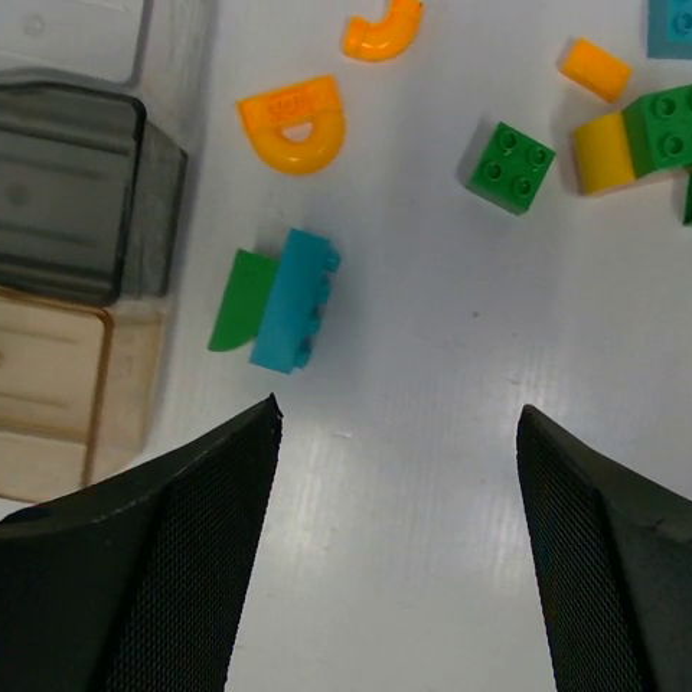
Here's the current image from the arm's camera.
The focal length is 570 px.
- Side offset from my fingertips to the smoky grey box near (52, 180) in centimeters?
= 17.1 to the left
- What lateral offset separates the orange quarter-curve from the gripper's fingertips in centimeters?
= 1.3 to the left
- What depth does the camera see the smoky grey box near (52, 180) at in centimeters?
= 26.8
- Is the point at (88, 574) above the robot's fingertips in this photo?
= nope
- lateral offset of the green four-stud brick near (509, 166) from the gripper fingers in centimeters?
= 4.7 to the right
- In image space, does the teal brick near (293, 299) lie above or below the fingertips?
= above
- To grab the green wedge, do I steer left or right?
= left
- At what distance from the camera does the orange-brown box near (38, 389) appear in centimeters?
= 27.5
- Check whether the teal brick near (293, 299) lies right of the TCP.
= nope
